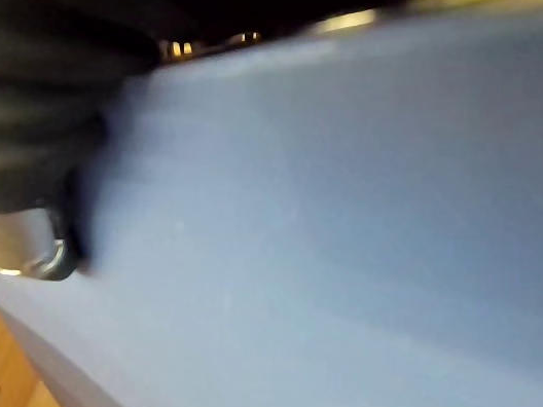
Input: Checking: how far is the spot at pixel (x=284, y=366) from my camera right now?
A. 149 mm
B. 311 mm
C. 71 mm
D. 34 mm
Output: C. 71 mm
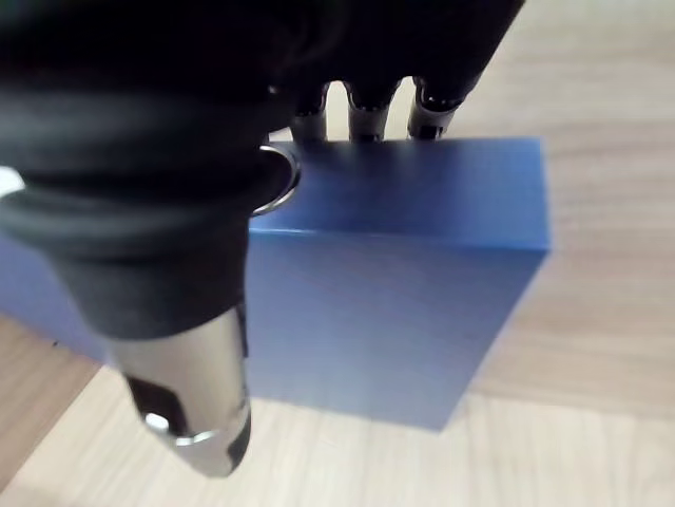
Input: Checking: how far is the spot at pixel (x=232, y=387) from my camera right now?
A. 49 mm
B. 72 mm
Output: B. 72 mm
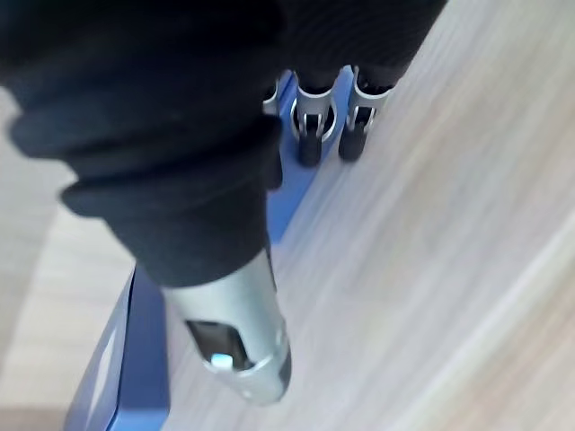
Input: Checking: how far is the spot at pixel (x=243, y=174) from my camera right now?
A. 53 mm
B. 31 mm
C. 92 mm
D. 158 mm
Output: A. 53 mm
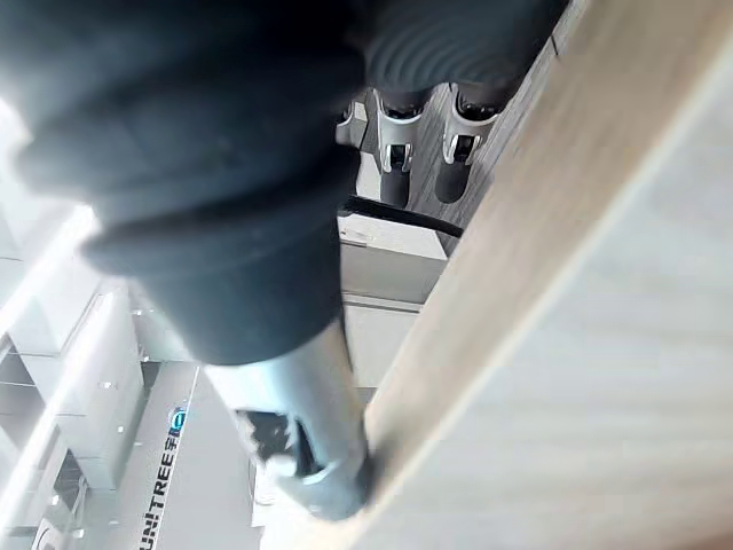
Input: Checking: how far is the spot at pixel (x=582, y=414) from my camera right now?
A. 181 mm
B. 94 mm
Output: B. 94 mm
